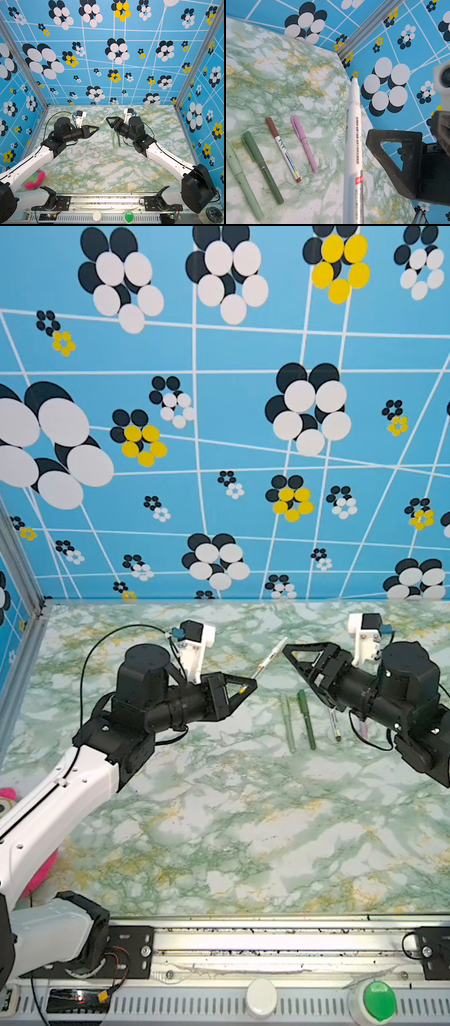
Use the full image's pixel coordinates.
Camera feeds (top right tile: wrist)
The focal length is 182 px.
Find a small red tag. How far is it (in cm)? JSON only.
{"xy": [358, 181], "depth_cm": 9.7}
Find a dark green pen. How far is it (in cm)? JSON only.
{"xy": [263, 167], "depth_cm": 32.7}
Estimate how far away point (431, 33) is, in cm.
66.1
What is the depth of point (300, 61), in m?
0.57
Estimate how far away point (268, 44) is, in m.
0.49
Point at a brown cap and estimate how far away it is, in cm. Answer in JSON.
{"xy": [272, 127], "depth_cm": 37.9}
